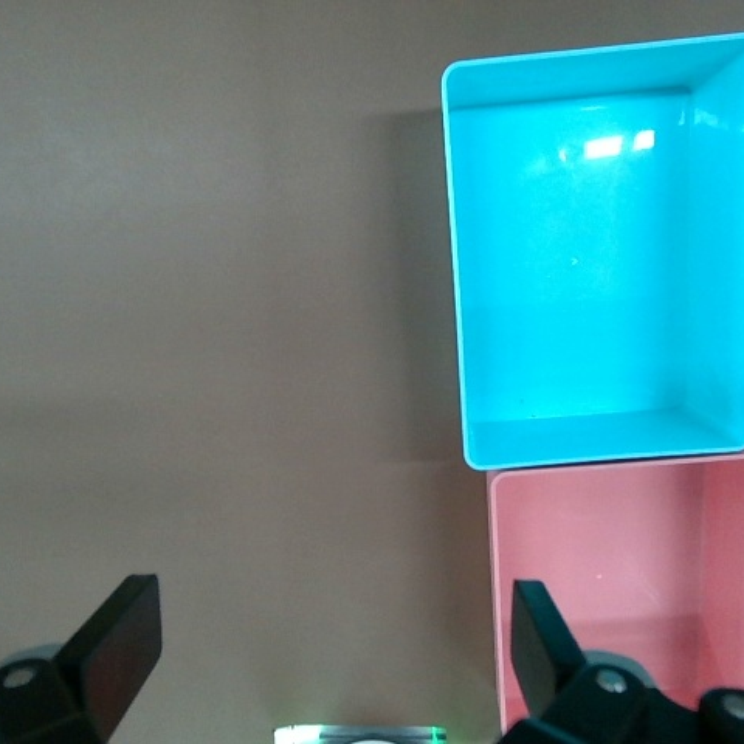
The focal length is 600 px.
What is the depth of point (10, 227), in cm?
57.1
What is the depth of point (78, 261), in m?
0.576
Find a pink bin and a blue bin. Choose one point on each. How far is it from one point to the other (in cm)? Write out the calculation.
Pink bin: pixel (650, 551), depth ≈ 61.4 cm
Blue bin: pixel (605, 169), depth ≈ 54.5 cm
Difference across the image ≈ 37.6 cm
Depth difference = 61.4 − 54.5 = 6.9 cm
Distance = √(difference across the image² + depth difference²) = √(37.6² + 6.9²) = 38.2 cm
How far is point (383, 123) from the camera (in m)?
0.543
